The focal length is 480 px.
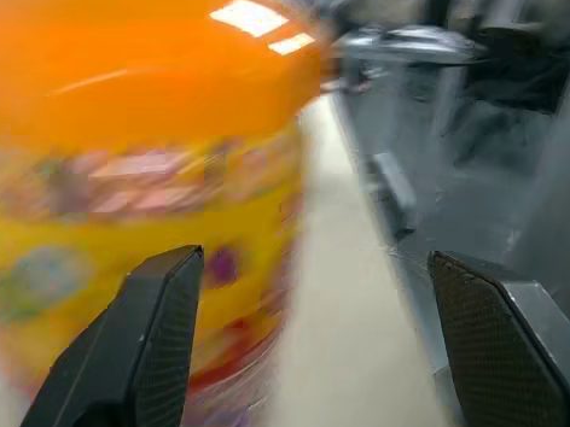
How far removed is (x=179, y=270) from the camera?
0.083 m

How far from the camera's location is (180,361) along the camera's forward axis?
0.080 metres

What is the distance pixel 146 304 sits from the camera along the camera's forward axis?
2.81 inches

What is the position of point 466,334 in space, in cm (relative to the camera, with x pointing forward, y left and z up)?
(8.3, -3.2, -2.1)

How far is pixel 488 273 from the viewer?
0.265 feet

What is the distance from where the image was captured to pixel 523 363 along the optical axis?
0.214 ft

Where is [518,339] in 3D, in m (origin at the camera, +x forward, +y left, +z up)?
(0.067, -0.033, -0.018)

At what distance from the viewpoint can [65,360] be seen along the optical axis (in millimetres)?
64

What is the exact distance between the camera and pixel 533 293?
74 millimetres

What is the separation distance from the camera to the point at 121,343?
2.55 inches

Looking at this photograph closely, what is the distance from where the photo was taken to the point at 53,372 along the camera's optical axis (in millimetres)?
62
